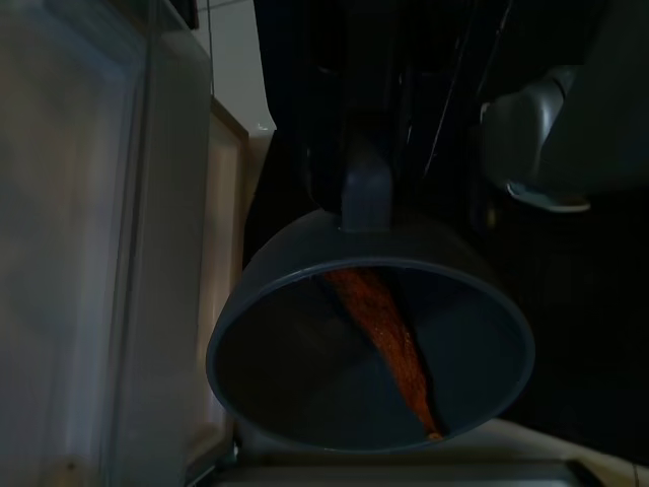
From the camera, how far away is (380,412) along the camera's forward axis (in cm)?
14.0

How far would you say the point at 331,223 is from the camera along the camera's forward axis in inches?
3.53

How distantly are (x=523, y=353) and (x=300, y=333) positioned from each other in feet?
0.25

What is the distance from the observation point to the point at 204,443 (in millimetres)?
551

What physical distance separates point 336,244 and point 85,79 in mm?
373

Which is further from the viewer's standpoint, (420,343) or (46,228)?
(46,228)

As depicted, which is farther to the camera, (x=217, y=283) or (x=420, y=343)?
(x=217, y=283)

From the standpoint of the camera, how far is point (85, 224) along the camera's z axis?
347 millimetres

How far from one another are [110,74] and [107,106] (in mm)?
30

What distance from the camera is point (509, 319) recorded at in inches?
3.97

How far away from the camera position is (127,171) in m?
0.36

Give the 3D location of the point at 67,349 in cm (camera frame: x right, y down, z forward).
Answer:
(-21.3, 7.9, 33.3)

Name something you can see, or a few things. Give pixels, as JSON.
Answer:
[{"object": "grey bowl", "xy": [371, 339]}]

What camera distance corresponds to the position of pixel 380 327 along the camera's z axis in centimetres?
13.3

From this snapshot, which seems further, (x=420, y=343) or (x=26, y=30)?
(x=26, y=30)

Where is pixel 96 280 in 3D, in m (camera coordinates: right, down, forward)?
(-0.197, 0.022, 0.347)

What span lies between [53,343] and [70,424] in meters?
0.07

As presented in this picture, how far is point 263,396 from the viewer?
128 millimetres
